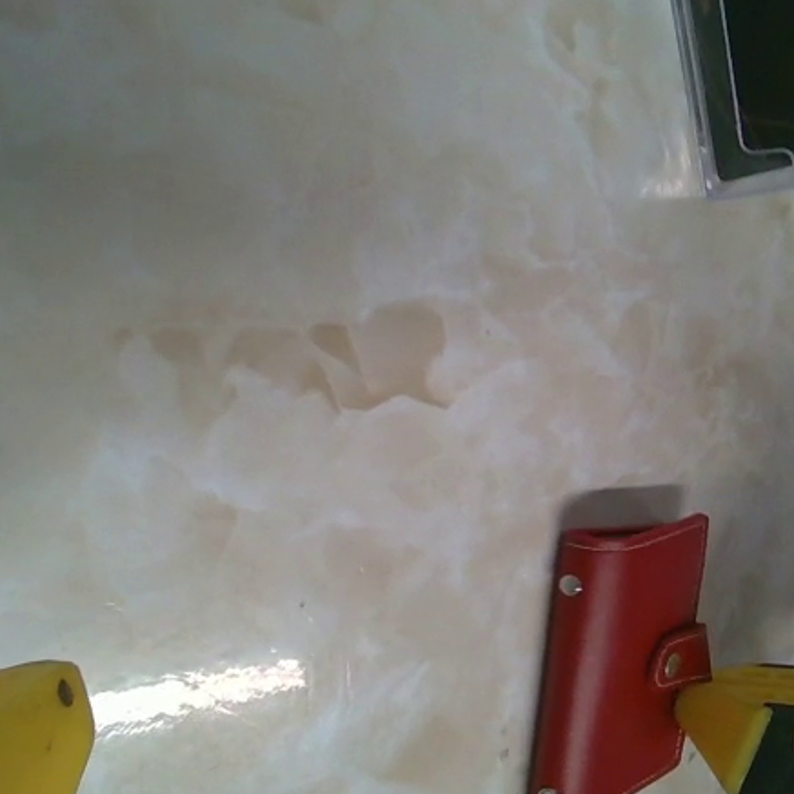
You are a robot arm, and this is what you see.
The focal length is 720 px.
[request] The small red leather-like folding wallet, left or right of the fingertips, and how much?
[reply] 2.4 in to the right
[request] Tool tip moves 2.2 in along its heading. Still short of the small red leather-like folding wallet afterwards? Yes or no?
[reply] yes
